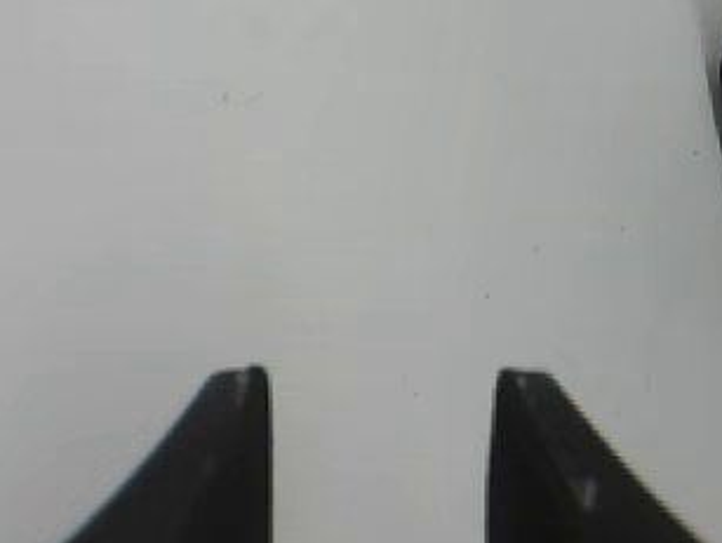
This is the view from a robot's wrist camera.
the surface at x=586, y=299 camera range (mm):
372
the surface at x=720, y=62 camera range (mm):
440
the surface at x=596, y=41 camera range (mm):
445
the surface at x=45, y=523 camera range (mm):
315
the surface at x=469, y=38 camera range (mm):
440
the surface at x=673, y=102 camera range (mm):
429
